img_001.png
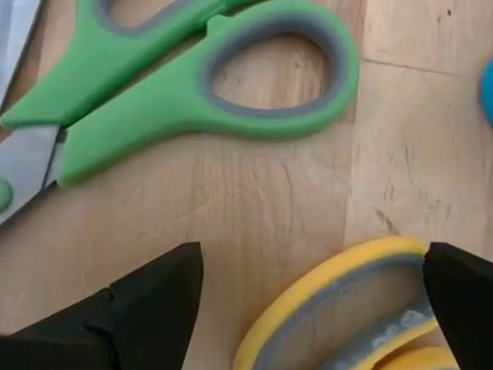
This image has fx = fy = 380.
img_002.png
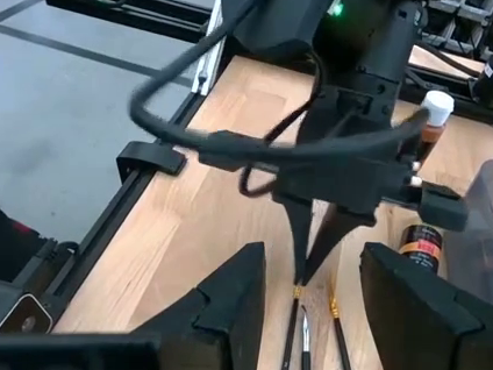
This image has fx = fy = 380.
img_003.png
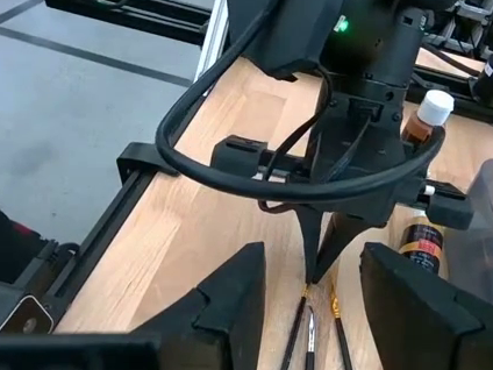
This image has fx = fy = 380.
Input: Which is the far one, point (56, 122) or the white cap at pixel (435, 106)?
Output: point (56, 122)
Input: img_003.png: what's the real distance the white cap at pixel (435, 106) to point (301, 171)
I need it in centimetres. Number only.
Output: 15.8
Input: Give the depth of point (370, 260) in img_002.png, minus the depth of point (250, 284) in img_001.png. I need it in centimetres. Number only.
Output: -2.0
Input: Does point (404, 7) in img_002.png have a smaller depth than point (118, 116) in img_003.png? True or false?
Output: true
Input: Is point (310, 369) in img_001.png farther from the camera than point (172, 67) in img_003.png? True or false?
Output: false
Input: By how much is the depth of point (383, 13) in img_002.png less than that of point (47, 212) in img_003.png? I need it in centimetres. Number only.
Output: 115.9
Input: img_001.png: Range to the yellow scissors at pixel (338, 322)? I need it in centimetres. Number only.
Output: 11.3
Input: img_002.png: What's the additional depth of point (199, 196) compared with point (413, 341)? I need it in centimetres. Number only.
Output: 28.2
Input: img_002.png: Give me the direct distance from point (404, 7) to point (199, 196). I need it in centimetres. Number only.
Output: 22.4
